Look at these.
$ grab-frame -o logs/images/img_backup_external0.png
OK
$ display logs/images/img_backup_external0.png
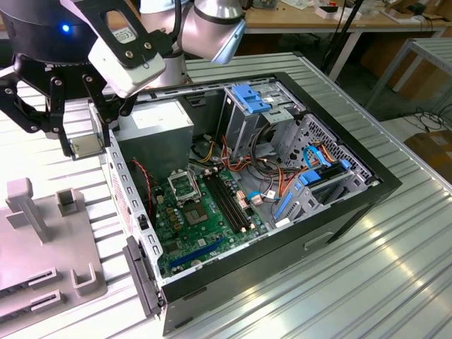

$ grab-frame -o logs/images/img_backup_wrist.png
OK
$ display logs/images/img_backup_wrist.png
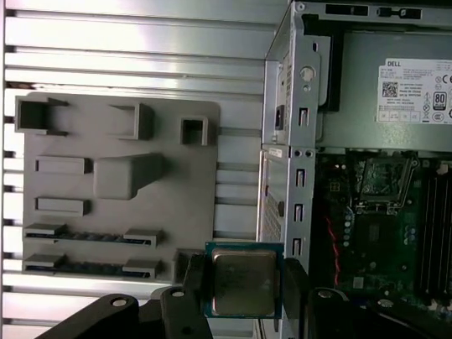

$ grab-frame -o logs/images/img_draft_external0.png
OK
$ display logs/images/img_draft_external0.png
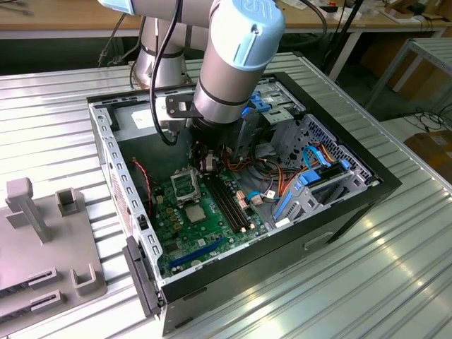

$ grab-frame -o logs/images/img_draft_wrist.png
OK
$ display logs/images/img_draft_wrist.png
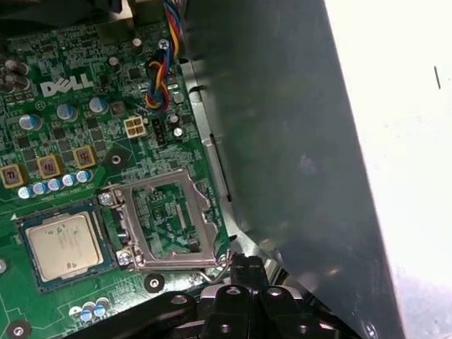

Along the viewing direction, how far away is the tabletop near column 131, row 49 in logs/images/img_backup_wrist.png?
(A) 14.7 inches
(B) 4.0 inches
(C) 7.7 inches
A
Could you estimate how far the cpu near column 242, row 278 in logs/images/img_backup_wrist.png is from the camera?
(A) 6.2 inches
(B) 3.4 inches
A
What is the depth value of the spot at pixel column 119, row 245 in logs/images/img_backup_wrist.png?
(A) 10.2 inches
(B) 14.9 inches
B
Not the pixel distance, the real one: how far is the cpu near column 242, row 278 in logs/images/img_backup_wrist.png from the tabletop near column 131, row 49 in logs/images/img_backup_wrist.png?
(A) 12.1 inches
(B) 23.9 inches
A
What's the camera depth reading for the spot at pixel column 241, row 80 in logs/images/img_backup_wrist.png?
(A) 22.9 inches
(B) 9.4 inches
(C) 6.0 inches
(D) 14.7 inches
D
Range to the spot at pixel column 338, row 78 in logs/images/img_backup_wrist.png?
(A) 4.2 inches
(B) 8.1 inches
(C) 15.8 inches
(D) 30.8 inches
B
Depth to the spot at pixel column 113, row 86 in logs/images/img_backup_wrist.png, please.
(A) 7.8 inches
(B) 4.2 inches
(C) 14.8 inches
C
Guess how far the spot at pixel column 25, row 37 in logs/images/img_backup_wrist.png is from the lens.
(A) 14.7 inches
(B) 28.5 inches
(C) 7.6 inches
A
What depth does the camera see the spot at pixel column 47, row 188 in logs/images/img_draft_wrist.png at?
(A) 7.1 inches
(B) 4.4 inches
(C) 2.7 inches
A
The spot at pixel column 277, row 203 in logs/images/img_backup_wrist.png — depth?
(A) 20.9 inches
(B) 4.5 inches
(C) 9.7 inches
C
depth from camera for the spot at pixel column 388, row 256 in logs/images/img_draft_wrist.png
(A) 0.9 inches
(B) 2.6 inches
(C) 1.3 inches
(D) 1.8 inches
B
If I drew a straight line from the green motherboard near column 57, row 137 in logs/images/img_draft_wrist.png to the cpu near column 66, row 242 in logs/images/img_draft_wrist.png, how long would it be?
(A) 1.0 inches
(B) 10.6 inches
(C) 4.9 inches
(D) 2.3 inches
D
